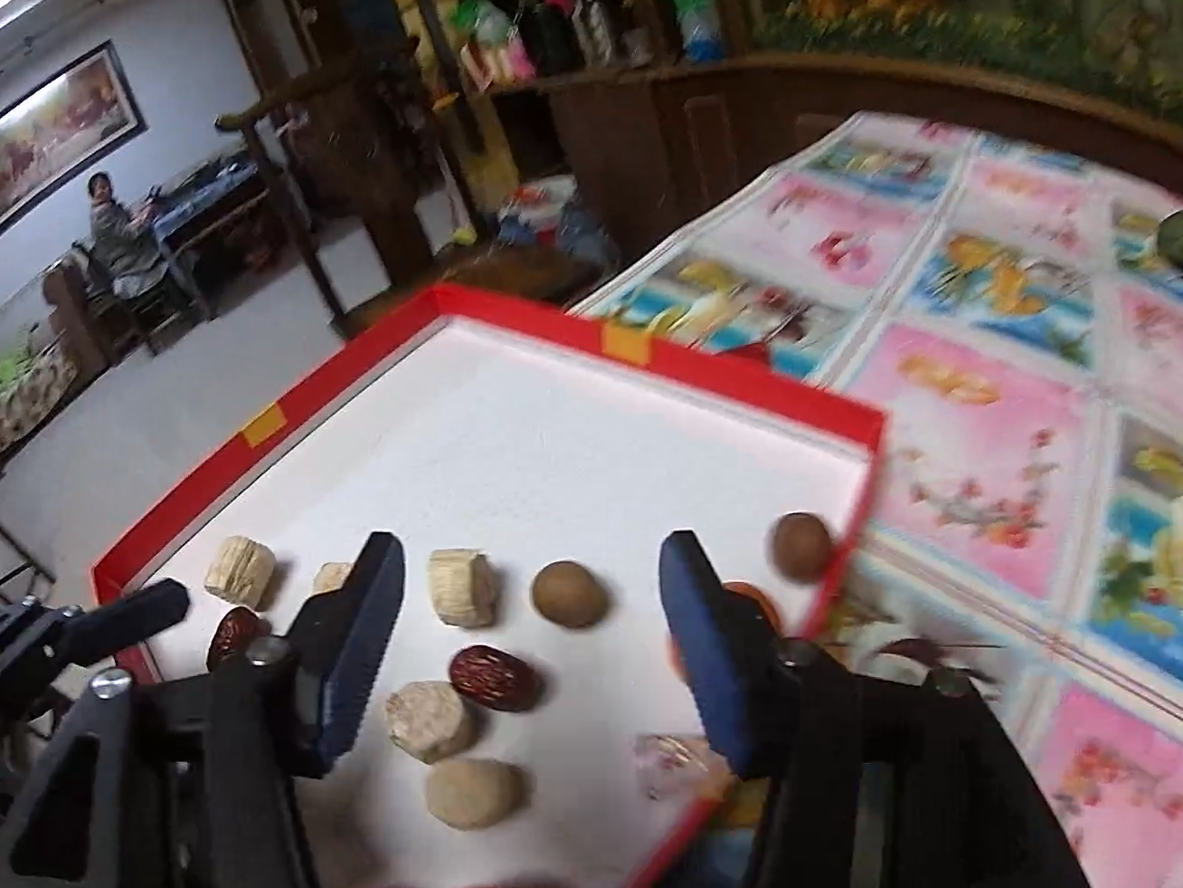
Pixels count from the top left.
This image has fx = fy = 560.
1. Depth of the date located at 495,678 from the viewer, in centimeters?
Roughly 15.1 centimeters from the viewpoint.
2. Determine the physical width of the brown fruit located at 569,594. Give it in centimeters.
Somewhere near 2.7 centimeters.
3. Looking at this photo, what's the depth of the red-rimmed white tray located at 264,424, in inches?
Maybe 10.5 inches.
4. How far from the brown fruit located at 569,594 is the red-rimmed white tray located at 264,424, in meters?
approx 0.186 meters
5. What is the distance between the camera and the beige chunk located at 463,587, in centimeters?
I'd estimate 16.8 centimeters.
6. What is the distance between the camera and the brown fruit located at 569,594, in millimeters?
Roughly 166 millimeters from the viewpoint.
